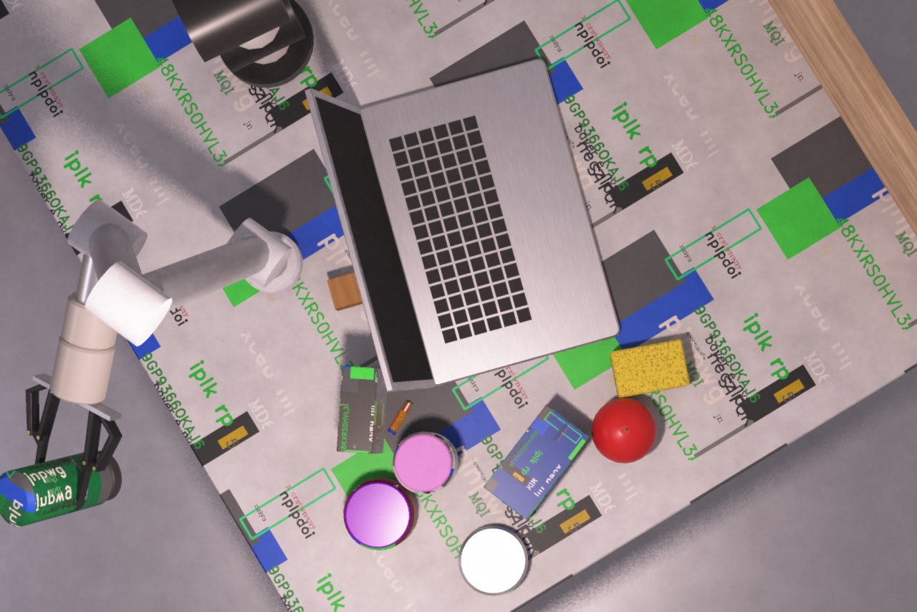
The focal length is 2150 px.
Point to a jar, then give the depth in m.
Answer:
(380, 514), 2.550 m

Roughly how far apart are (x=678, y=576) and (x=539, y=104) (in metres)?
1.080

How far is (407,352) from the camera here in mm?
2555

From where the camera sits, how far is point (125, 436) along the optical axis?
3.515 m

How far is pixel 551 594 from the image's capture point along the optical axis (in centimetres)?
347.0

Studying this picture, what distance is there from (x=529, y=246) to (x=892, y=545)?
1.101 m

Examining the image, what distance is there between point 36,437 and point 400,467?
432 mm

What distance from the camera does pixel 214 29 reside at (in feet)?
7.073

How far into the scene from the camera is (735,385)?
8.688 ft

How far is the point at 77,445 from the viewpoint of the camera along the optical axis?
3.517m

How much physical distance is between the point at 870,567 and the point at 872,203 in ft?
3.204

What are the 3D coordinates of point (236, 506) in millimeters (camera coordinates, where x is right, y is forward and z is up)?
(-274, 2663, -248)

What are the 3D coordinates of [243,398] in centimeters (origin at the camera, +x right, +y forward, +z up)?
(-26.7, 267.2, -11.4)

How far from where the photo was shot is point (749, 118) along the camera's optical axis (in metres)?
2.669

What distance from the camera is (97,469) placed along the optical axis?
2.309 meters

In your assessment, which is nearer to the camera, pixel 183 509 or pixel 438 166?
pixel 438 166

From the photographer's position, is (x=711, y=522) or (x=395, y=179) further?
(x=711, y=522)
